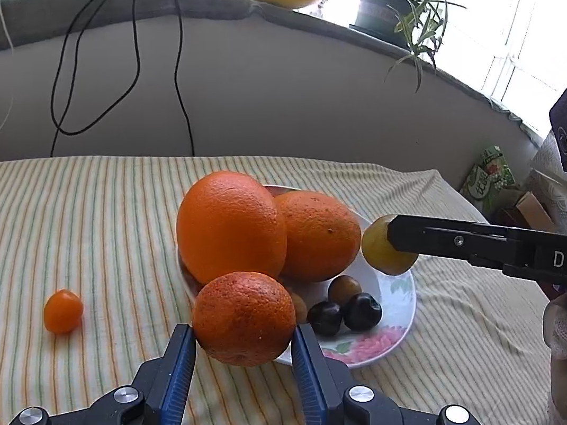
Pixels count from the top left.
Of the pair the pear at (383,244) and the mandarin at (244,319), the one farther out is the pear.
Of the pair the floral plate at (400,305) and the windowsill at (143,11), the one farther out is the windowsill.
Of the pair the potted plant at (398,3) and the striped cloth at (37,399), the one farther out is the potted plant.
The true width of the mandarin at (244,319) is 3.8 centimeters.
